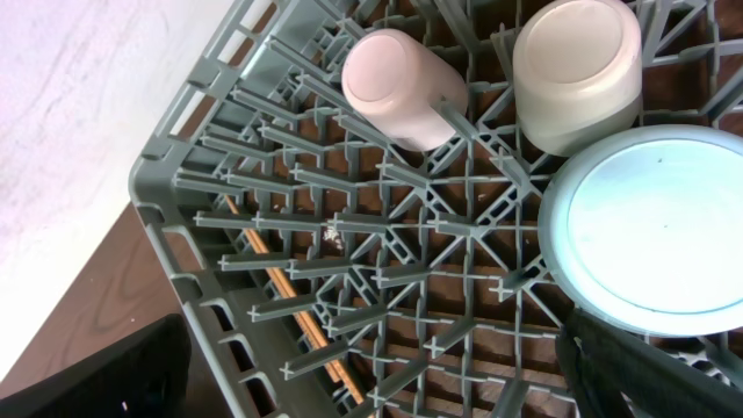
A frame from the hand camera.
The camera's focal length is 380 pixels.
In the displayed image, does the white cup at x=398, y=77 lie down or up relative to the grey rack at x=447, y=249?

up

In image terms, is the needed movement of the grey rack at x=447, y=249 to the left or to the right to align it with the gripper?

left

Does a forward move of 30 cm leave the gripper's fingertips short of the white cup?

nope

